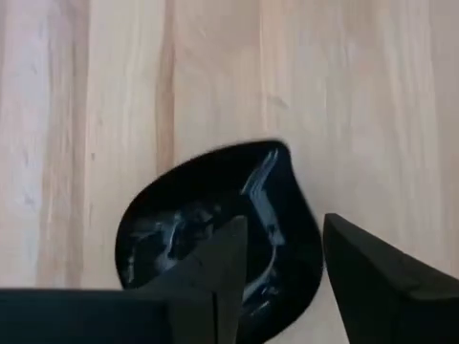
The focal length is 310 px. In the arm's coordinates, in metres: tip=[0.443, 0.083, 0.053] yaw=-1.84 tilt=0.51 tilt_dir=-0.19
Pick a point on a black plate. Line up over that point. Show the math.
Black plate: at (235, 182)
Where the gripper would land: (279, 225)
Gap right in the image: about -0.020 m
Gap up in the image: about 0.018 m
Image right, in the arm's axes = (cos(yaw), sin(yaw)) = (cos(-1.84), sin(-1.84)) = (-0.266, -0.964)
Image up, in the arm's axes = (-sin(yaw), cos(yaw)) = (0.964, -0.266)
Move = gap right * image right + gap up * image up = -0.020 * (-0.266, -0.964) + 0.018 * (0.964, -0.266) = (0.023, 0.014) m
Goal = tip + move = (0.443, 0.083) + (0.023, 0.014) = (0.466, 0.097) m
Length of the move = sqrt(0.023^2 + 0.014^2) = 0.027 m
Lined up before moving (within 0.02 m)? 0.027 >= 0.02, so no
